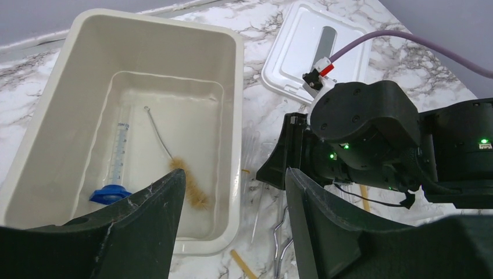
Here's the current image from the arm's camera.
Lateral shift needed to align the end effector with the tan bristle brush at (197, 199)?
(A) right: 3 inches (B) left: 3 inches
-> B
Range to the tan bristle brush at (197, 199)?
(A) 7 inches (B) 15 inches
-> B
